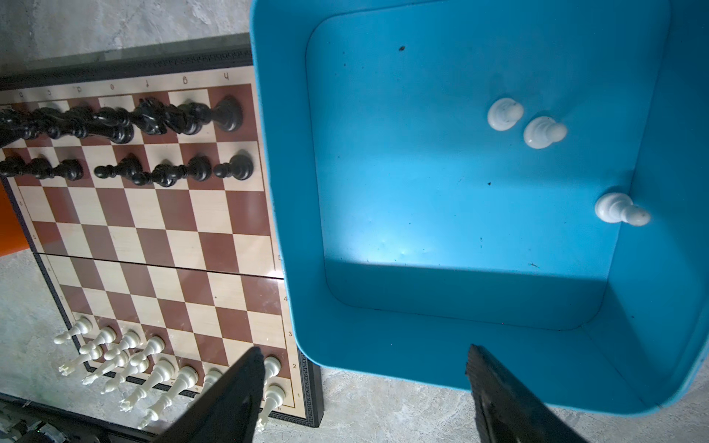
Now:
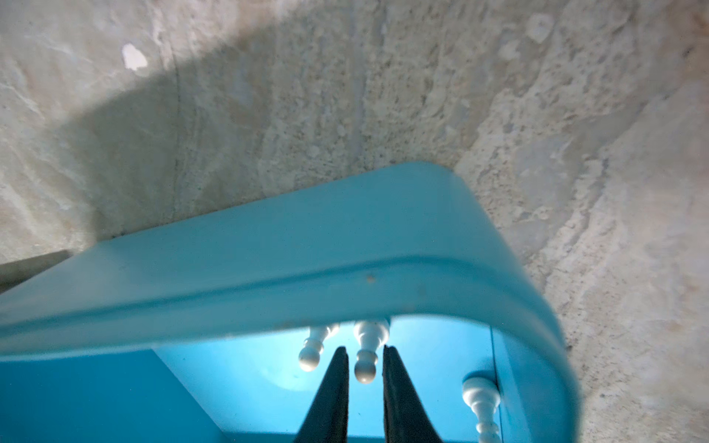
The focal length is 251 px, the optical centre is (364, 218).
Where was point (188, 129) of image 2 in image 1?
out of view
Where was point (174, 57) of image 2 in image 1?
out of view
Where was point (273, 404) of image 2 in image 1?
[399, 221]
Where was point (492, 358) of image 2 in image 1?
[632, 172]
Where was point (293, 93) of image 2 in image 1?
out of view
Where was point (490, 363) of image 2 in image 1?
[628, 178]
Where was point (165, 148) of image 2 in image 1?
out of view
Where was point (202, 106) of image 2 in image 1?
out of view
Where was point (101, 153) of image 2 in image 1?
out of view
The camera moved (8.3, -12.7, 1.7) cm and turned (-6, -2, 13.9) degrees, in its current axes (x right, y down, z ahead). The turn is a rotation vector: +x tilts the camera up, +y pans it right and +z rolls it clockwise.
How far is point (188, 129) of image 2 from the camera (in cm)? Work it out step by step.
In image 1: out of view, so can't triangulate
Depth ≈ 8.9 cm
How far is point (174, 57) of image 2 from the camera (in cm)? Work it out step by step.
In image 1: out of view, so can't triangulate
Depth ≈ 8.0 cm
